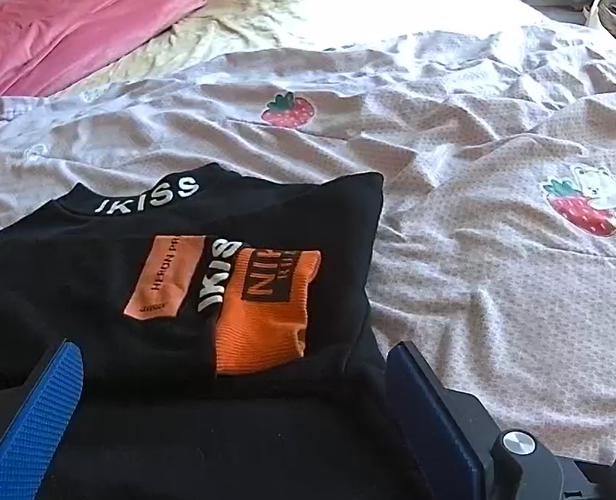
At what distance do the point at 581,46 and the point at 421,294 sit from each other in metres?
0.484

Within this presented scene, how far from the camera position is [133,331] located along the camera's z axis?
266 mm

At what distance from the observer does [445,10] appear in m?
0.737

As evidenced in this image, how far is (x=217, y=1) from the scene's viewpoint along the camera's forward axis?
1.135m

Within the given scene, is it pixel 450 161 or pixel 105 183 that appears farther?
pixel 105 183

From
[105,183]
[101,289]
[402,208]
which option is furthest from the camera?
[105,183]

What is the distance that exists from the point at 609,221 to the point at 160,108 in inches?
18.74

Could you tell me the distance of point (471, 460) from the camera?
76mm

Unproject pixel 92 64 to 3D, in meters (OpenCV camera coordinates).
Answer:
(-0.432, -0.383, 0.818)

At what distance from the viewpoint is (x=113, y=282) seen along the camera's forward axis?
0.295m

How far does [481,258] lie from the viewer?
28.8 cm

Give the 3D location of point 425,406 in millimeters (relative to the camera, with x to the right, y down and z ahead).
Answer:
(26, 34, 95)

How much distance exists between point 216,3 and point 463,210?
108.9 centimetres

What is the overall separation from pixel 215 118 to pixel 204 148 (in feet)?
0.172

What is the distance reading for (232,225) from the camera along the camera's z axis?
32.7 cm

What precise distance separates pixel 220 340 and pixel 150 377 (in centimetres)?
4.4

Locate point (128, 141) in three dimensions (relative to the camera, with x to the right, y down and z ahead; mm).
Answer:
(-194, -119, 469)

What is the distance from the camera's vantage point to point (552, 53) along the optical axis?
1.605 feet

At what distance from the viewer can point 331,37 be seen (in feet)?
2.287

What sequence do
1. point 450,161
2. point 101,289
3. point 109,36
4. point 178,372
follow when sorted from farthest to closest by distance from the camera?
point 109,36, point 450,161, point 101,289, point 178,372

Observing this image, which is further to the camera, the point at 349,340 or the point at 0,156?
the point at 0,156

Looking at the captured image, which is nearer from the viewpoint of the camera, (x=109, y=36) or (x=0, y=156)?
(x=0, y=156)

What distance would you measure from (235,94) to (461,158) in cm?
27.5
